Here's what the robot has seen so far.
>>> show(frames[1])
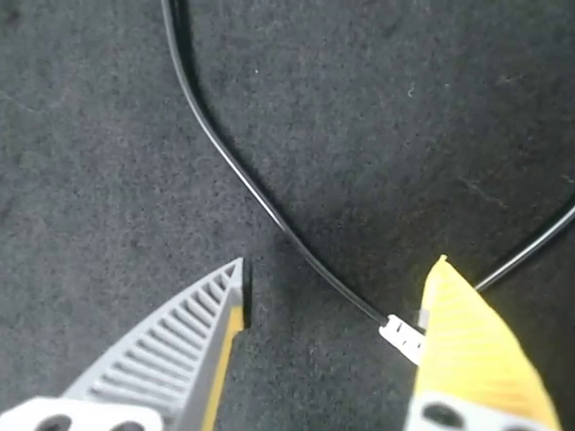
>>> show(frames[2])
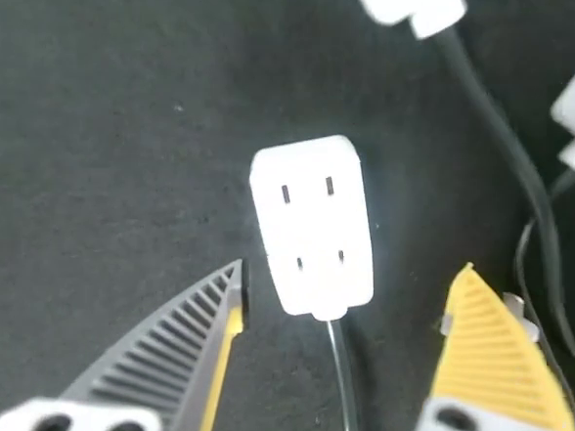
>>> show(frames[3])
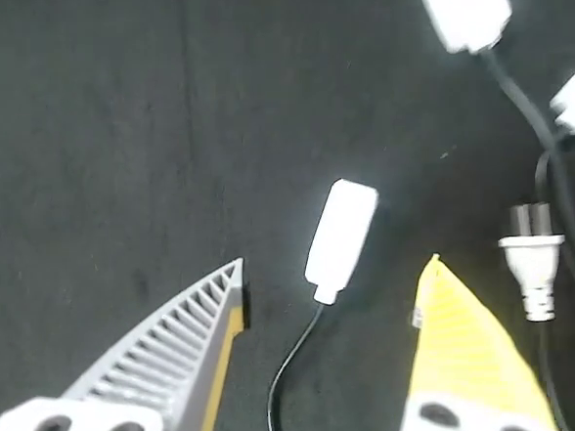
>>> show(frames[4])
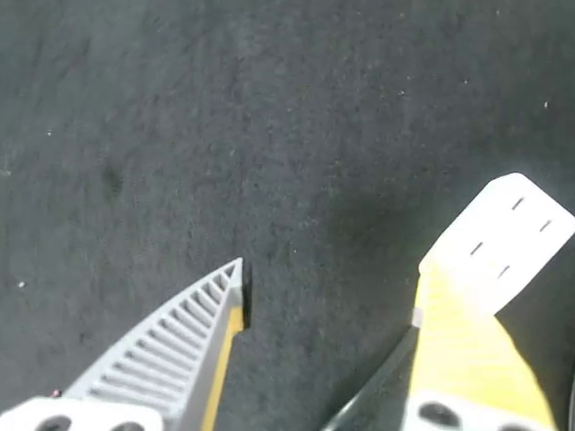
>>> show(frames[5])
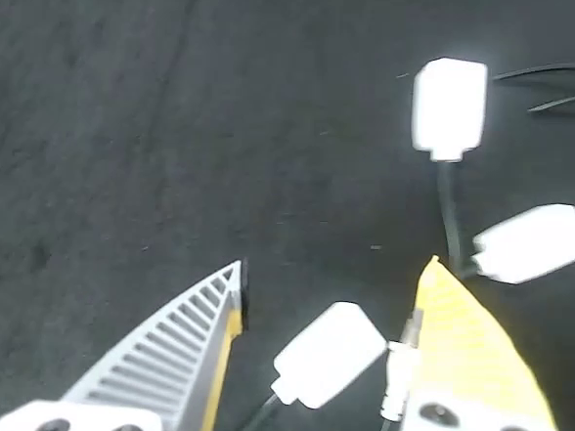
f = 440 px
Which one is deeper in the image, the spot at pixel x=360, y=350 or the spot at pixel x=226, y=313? the spot at pixel x=360, y=350
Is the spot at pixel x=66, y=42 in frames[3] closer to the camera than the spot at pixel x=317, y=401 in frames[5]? no
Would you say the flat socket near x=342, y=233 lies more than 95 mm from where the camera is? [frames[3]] yes
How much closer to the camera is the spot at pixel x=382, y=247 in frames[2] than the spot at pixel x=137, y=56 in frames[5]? 95 mm
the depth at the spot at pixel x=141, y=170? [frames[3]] 257 mm
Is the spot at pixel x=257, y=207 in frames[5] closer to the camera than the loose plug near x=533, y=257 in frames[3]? no
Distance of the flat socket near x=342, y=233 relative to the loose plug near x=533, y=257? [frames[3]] 88 mm
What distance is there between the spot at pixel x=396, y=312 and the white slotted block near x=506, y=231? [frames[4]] 50 mm
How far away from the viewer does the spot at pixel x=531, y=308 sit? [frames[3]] 206 mm
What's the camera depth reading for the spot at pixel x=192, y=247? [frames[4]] 180 mm
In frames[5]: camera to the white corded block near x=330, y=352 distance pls 222 mm
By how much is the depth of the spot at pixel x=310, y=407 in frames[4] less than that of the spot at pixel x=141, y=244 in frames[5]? 47 mm
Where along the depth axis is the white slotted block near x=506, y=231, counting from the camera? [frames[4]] 162 mm
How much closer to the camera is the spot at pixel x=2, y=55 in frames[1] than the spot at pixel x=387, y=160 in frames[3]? 98 mm
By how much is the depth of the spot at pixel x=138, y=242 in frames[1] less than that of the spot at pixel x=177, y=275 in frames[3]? 97 mm
